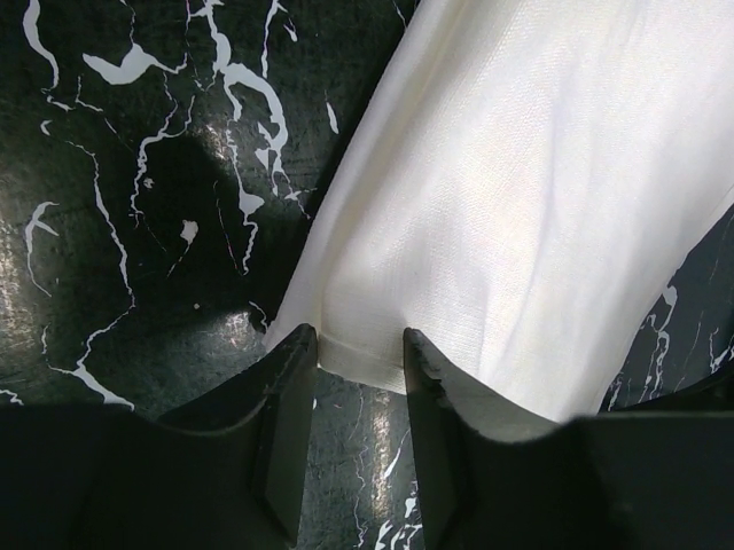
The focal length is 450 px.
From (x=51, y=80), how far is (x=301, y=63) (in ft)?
0.220

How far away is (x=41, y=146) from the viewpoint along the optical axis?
0.378 ft

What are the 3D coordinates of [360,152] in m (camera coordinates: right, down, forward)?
(-0.003, -0.043, 0.153)

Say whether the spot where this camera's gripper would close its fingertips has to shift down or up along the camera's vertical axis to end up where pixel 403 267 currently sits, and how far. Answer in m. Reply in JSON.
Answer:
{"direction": "up", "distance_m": 0.024}

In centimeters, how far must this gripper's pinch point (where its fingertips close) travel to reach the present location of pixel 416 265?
3.8

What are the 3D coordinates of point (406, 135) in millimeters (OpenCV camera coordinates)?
(13, -49, 152)

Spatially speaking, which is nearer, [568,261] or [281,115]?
[281,115]

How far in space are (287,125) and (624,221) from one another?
0.643 feet

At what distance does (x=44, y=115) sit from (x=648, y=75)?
242 mm

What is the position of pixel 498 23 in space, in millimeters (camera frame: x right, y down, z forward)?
(43, -84, 145)

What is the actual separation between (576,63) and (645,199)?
4.24 inches

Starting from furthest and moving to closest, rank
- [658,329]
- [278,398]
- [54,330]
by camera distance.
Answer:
[658,329] → [54,330] → [278,398]

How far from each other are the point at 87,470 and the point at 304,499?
19.2cm

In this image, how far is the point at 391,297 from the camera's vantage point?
16.9 cm

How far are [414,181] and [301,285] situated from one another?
54 mm

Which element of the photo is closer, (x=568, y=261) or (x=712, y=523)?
(x=712, y=523)

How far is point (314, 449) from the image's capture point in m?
0.197

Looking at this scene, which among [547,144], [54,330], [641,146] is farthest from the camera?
[641,146]

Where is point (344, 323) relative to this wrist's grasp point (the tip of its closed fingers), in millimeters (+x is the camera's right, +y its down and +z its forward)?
(-7, -3, 18)

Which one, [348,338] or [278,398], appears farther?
[348,338]

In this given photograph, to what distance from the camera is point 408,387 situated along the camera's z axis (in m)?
0.141

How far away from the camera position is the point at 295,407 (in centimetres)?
10.3

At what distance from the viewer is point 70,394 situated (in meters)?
0.140

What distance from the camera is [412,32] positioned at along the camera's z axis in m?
0.145

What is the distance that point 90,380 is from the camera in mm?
141

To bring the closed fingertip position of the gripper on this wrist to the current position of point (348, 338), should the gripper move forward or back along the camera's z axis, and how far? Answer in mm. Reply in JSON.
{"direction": "forward", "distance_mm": 20}

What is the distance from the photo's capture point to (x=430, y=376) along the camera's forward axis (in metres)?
0.099
